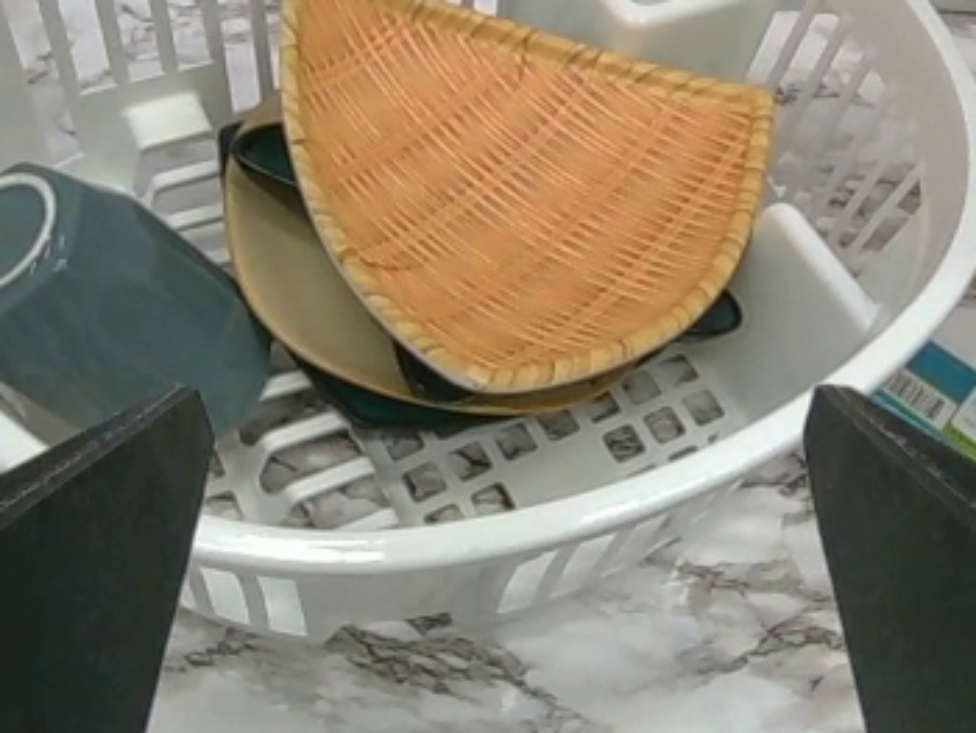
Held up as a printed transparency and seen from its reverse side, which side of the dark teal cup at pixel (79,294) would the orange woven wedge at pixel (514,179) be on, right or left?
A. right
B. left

B

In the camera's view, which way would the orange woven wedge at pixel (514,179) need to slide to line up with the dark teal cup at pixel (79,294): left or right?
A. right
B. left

B

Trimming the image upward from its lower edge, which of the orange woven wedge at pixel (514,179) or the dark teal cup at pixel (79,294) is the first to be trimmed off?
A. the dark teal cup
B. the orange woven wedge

A

